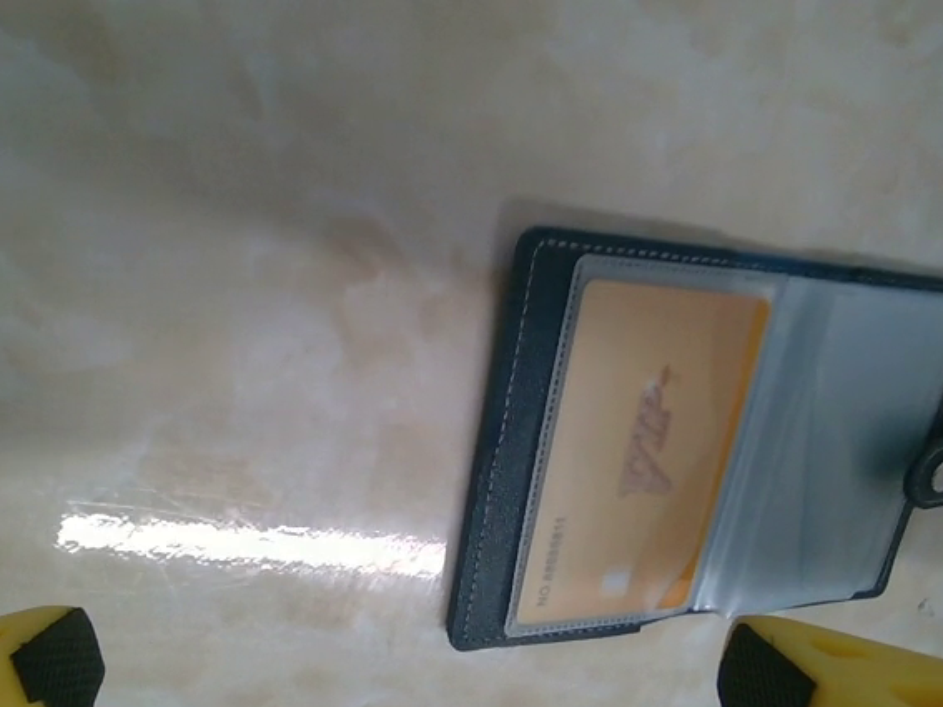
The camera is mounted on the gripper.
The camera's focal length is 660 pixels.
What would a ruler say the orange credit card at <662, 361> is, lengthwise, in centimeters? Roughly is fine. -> 9 cm
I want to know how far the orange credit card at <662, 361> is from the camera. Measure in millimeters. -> 154 mm
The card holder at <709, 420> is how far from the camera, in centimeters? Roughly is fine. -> 16 cm
